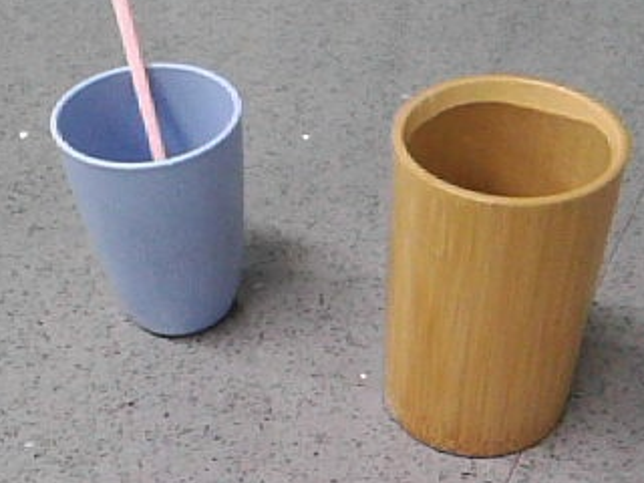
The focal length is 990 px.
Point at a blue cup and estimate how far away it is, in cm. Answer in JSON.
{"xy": [164, 220], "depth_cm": 40.6}
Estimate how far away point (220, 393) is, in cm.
44.6
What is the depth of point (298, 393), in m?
0.444
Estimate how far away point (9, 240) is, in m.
0.528
